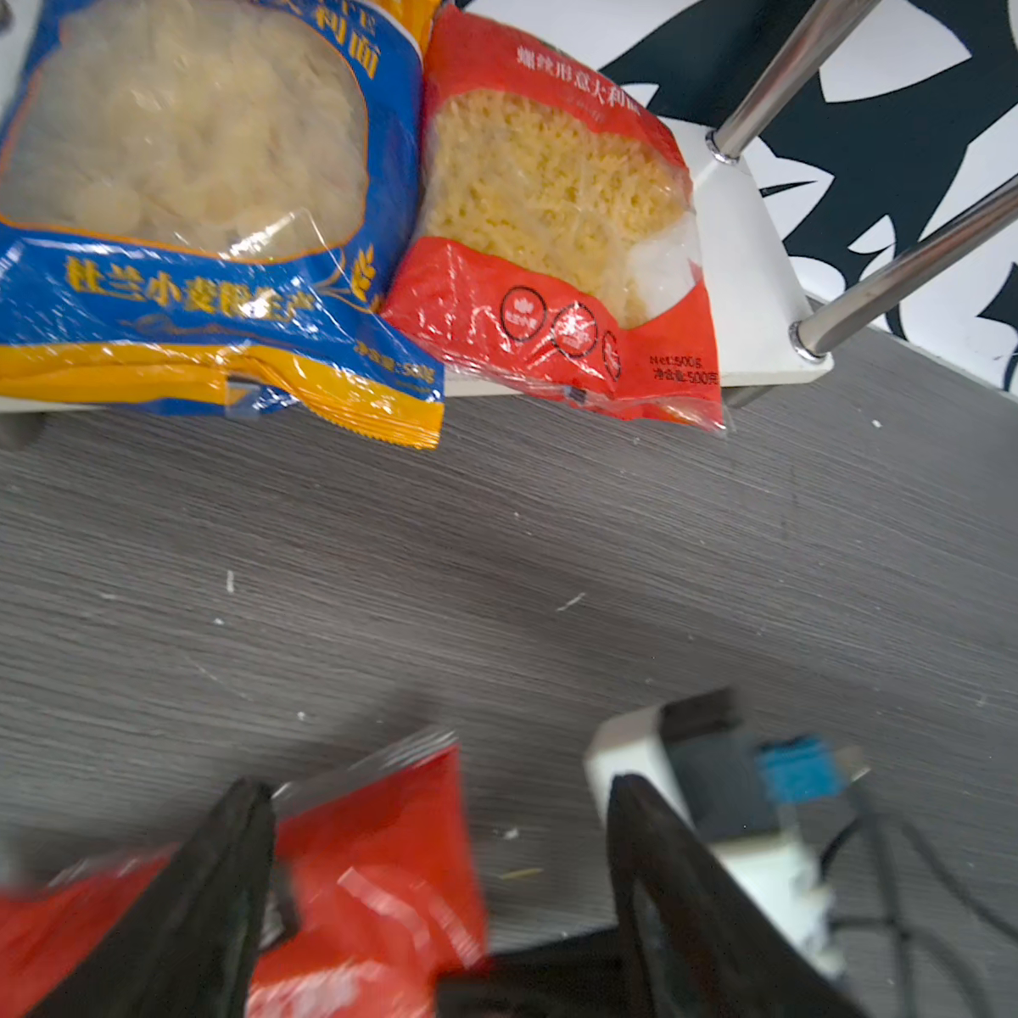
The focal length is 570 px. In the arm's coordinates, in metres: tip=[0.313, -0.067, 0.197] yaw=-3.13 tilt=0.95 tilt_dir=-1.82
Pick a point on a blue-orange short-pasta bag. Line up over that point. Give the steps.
Blue-orange short-pasta bag: at (163, 260)
Spot straight below the gripper: (293, 788)
Gap right in the picture ≈ -0.071 m
Gap up in the picture ≈ 0.146 m
Picture right, in the arm's axes = (cos(yaw), sin(yaw)) = (cos(-3.13), sin(-3.13)) = (-1.000, -0.012)
Picture up, in the arm's axes = (-sin(yaw), cos(yaw)) = (0.012, -1.000)
Move = gap right * picture right + gap up * picture up = -0.071 * (-1.000, -0.012) + 0.146 * (0.012, -1.000) = (0.073, -0.145) m
New position = tip + move = (0.313, -0.067) + (0.073, -0.145) = (0.386, -0.212) m
Distance to move = sqrt(0.073^2 + (-0.145)^2) = 0.162 m
Lined up before the move (within 0.02 m)? 0.162 >= 0.02, so no
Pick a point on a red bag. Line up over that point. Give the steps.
Red bag: at (559, 217)
Spot straight below the gripper: (293, 788)
Gap right in the picture ≈ 0.086 m
Gap up in the picture ≈ 0.226 m
Picture right, in the arm's axes = (cos(yaw), sin(yaw)) = (cos(-3.13), sin(-3.13)) = (-1.000, -0.012)
Picture up, in the arm's axes = (-sin(yaw), cos(yaw)) = (0.012, -1.000)
Move = gap right * picture right + gap up * picture up = 0.086 * (-1.000, -0.012) + 0.226 * (0.012, -1.000) = (-0.083, -0.227) m
New position = tip + move = (0.313, -0.067) + (-0.083, -0.227) = (0.230, -0.294) m
Distance to move = sqrt((-0.083)^2 + (-0.227)^2) = 0.242 m
Lined up before the move (within 0.02 m)? 0.242 >= 0.02, so no
